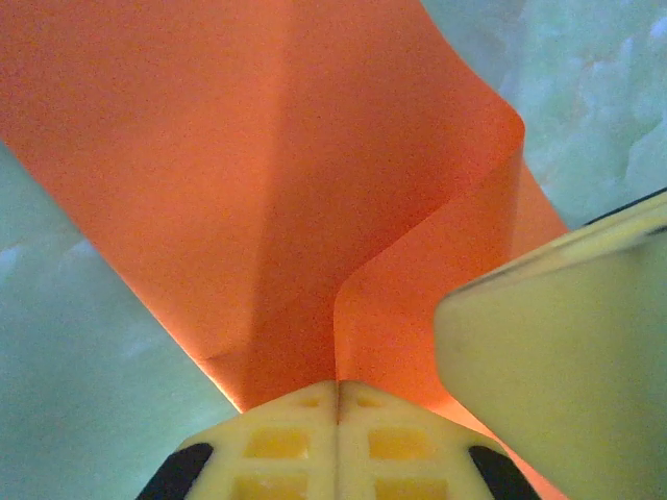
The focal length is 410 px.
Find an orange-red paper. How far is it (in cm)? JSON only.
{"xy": [290, 171], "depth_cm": 9.4}
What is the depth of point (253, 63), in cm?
9.3
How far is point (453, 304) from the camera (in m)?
0.06
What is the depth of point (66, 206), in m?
0.08
